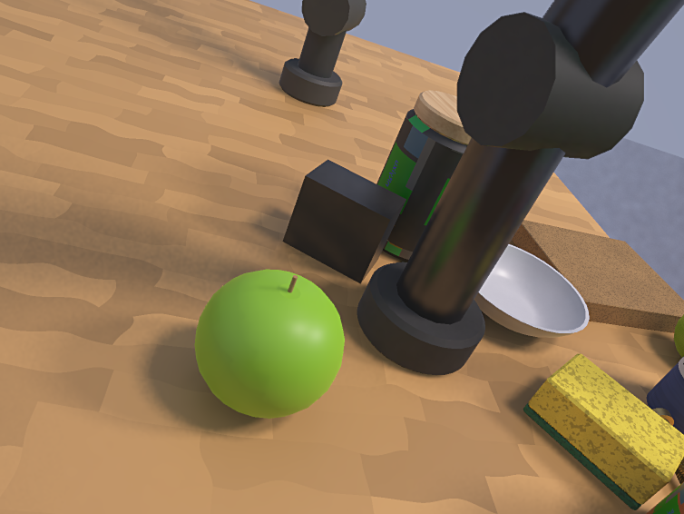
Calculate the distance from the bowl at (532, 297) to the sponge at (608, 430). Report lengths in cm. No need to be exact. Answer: Going straight from the bowl at (532, 297) to the sponge at (608, 430) covers 18 cm.
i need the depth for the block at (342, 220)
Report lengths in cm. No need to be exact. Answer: The block at (342, 220) has a depth from the camera of 43 cm.
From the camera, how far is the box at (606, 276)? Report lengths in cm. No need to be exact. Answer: In camera coordinates, the box at (606, 276) has a depth of 57 cm.
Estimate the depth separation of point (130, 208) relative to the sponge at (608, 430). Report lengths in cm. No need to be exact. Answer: Along the depth axis, point (130, 208) lies beyond the sponge at (608, 430) by 7 cm.
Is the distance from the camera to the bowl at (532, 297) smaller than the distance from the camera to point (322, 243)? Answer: No
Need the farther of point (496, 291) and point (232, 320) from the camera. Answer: Between point (496, 291) and point (232, 320), the object deeper in the scene is point (496, 291).
